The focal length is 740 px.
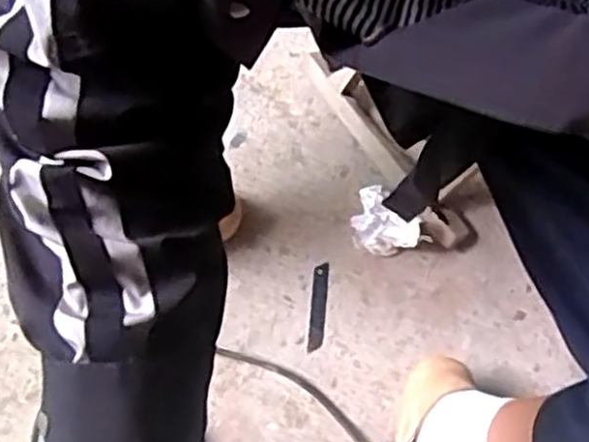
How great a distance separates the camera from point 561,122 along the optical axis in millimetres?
201

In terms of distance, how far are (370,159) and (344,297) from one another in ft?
0.53

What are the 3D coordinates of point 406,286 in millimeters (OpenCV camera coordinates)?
(125, 73, 825)

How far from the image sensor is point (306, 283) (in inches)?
32.88

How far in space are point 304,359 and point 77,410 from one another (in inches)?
20.13

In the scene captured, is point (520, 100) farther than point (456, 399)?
No

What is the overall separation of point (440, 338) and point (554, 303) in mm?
375

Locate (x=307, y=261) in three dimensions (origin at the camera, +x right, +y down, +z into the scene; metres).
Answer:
(0.015, 0.046, 0.847)

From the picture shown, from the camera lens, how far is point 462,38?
0.23 metres

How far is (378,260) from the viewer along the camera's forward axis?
0.84 m

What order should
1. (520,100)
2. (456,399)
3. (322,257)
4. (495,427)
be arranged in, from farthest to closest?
1. (322,257)
2. (456,399)
3. (495,427)
4. (520,100)

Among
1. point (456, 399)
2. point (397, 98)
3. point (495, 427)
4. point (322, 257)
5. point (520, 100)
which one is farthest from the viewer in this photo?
point (322, 257)

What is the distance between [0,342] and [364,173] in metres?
0.44

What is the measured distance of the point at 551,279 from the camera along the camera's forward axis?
0.43 metres

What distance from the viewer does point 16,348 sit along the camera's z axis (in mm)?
822

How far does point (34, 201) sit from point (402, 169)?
1.879ft

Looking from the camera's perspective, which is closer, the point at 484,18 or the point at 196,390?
the point at 484,18

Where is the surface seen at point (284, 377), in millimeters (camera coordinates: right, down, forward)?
(-10, 168, 810)

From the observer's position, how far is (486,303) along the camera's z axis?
2.629 feet

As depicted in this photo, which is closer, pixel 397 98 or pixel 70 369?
pixel 70 369

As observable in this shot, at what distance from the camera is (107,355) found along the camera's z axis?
32.0 centimetres

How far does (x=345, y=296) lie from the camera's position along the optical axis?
0.82 m

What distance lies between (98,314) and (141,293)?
2.0cm
